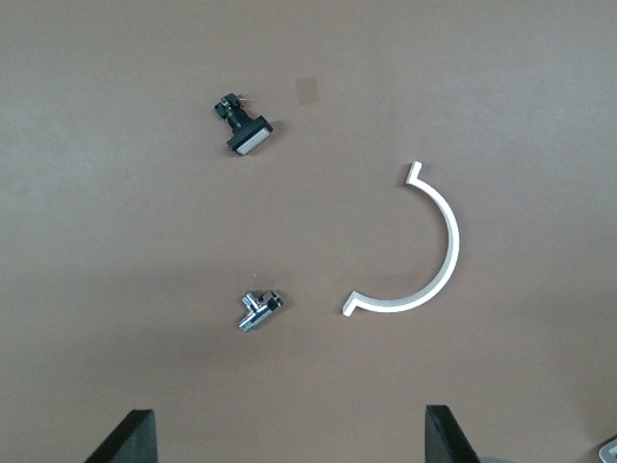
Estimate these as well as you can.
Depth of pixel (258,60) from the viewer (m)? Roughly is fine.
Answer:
0.53 m
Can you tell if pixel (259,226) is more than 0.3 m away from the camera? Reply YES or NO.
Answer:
YES
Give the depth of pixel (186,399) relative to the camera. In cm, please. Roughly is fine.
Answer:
58 cm
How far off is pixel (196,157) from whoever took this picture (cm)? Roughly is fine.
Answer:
54 cm
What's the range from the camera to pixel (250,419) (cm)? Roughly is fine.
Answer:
57 cm
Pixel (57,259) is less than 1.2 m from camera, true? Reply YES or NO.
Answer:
YES
